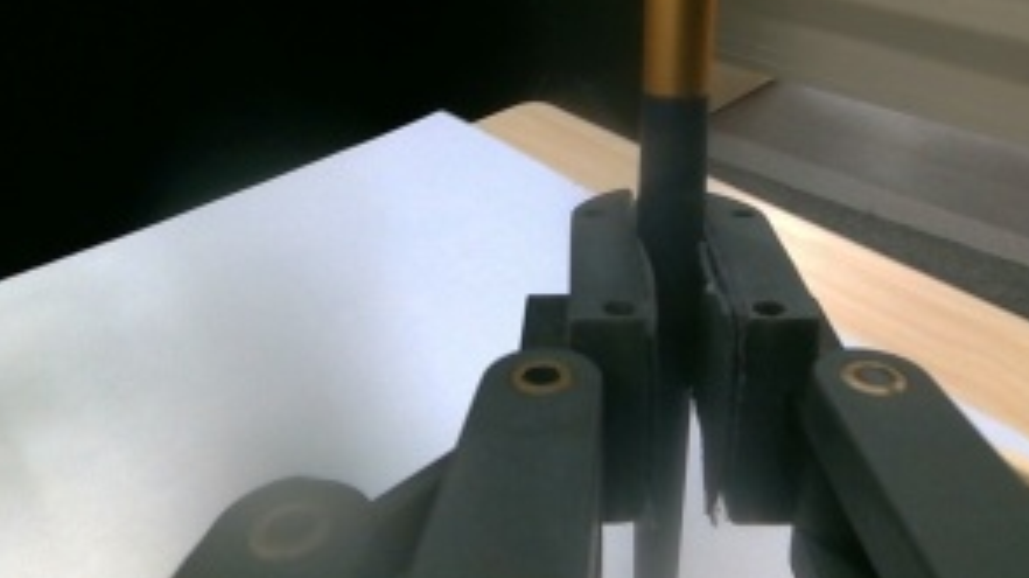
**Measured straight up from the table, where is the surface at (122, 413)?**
Its height is 5.0 cm.

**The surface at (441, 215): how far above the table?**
It's 3.1 cm up.

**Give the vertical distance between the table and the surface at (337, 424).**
It's 4.3 cm up.

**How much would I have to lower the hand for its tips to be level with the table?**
I'd estimate 26.4 cm.

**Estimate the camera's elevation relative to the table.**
It's 33.7 cm up.

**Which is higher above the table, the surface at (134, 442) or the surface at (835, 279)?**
It's the surface at (134, 442).

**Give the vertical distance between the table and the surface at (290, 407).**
It's 4.5 cm up.

